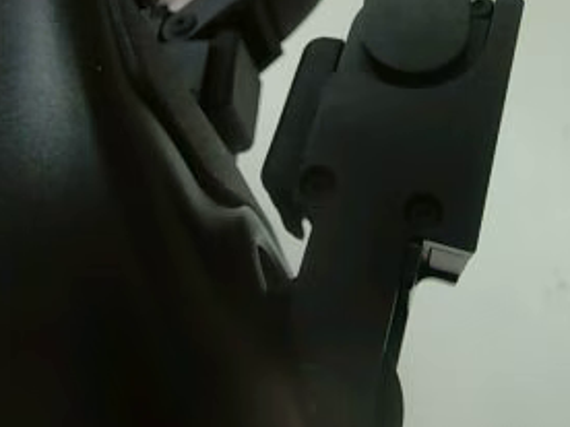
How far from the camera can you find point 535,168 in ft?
0.970

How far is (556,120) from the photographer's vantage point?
292mm

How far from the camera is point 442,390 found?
0.315 m

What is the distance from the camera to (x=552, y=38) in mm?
301

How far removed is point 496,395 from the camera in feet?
0.958
